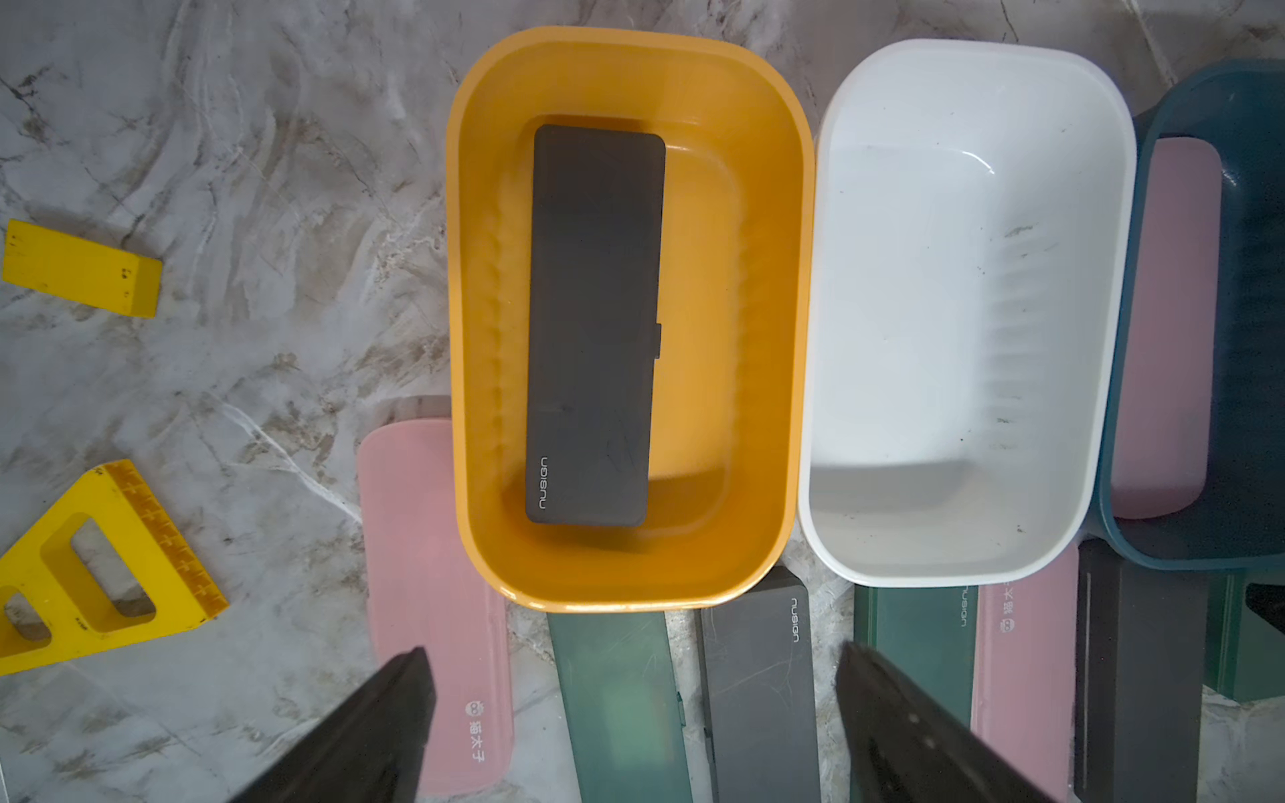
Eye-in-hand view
Identify the one closer to the camera: the yellow triangle or the yellow bin. Use a full sentence. Comparing how far the yellow triangle and the yellow bin are from the camera, the nearer is the yellow bin.
Teleop here, how wide is the black case at 600,171 so I can set the jaws? Use a full sentence. From the image, the width of the black case at 600,171 is estimated at 0.067m.
What is the Euclidean distance between the black case at 600,171 and the yellow triangle at 104,631? Use a full sentence. The straight-line distance between the black case at 600,171 and the yellow triangle at 104,631 is 0.358m.
the pink pencil case at 435,606 or the black case at 600,171 nearer to camera
Use a full sentence. Comparing how far the pink pencil case at 435,606 and the black case at 600,171 are from the camera, the nearer is the black case.
dist the yellow bin at 680,87 to the pink pencil case at 435,606? Use a full sentence. The pink pencil case at 435,606 lies at a distance from the yellow bin at 680,87 of about 0.290m.
